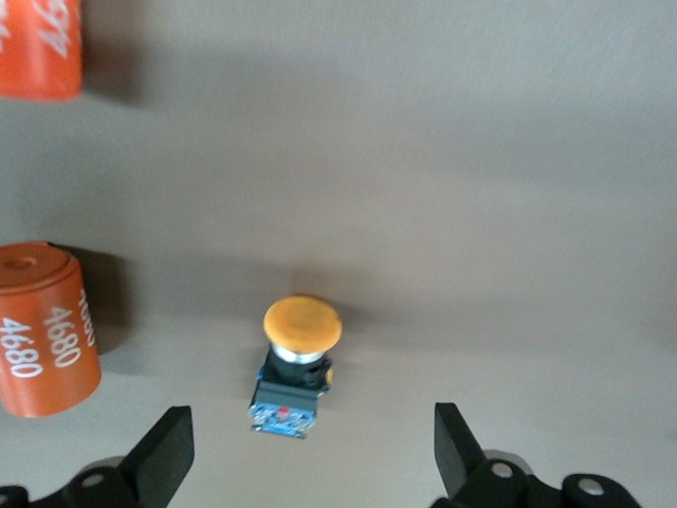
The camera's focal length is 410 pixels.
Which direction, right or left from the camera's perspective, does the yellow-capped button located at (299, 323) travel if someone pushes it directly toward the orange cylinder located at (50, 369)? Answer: left
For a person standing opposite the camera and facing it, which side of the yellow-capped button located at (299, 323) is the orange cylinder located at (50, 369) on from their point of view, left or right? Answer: right
